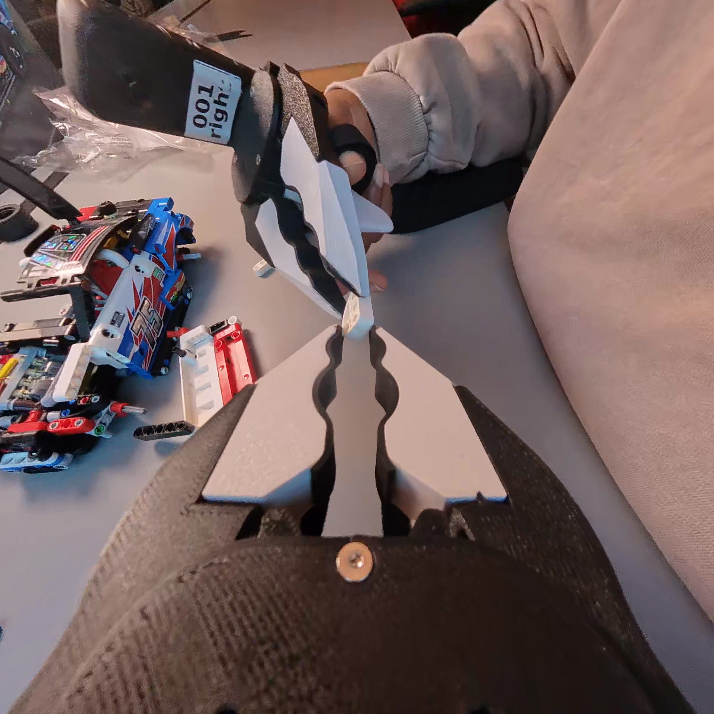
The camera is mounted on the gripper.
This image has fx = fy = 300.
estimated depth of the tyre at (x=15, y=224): 35 cm.
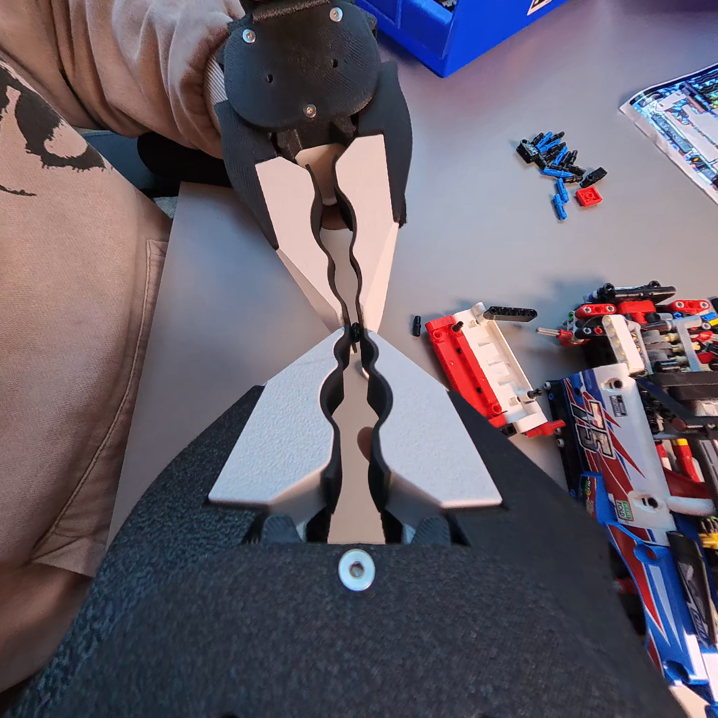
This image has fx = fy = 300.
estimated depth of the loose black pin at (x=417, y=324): 23 cm.
